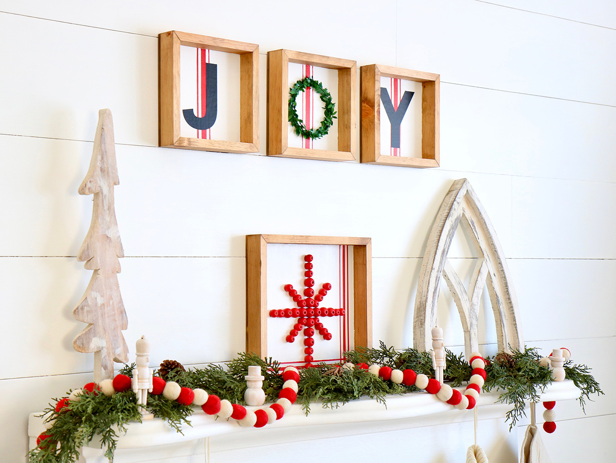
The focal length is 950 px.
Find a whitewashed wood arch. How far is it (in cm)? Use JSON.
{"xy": [479, 278], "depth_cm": 157.7}
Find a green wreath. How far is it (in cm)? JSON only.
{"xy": [326, 107], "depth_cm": 146.9}
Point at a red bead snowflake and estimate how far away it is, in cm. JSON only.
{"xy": [308, 311], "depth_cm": 143.9}
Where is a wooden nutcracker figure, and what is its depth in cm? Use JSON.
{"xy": [142, 376], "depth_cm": 119.5}
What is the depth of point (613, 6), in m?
1.771
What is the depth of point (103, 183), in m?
1.267
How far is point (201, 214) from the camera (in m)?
1.384
